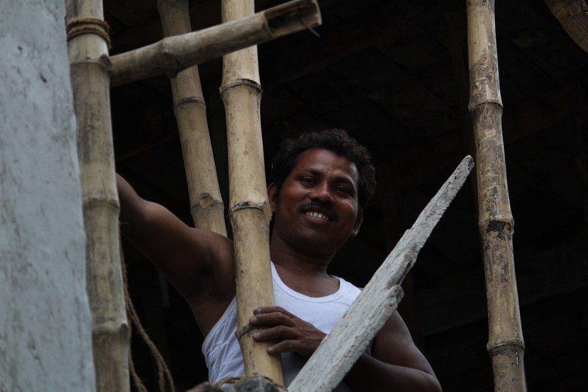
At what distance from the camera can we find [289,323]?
162 inches

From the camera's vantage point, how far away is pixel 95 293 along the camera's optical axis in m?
2.88

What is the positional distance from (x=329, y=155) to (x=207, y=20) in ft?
10.8

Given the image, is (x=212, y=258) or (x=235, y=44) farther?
(x=212, y=258)

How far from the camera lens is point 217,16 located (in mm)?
8398

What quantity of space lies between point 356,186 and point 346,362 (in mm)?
1706

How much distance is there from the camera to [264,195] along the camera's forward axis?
434cm

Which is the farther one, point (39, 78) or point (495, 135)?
point (495, 135)

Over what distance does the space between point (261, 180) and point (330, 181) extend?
0.78 metres

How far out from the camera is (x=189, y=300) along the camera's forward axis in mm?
4739

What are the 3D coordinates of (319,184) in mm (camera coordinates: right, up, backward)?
(70, 32, -5127)

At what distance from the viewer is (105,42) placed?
3170mm

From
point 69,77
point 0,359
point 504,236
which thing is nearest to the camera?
point 0,359

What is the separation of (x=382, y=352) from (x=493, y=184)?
0.63 m

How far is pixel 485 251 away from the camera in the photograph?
5.04 metres

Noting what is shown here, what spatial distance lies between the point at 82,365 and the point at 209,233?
6.41 ft

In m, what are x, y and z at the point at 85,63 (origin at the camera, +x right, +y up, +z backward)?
(-0.35, 0.22, -3.09)

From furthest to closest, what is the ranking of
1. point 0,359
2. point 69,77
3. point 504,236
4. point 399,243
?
point 504,236
point 399,243
point 69,77
point 0,359

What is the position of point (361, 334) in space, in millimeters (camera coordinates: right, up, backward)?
(132, -273, -3668)

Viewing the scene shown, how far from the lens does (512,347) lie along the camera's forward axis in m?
4.80

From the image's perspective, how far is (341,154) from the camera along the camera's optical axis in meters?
5.26

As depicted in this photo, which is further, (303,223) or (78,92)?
(303,223)

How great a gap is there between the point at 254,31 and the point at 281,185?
2.32 meters
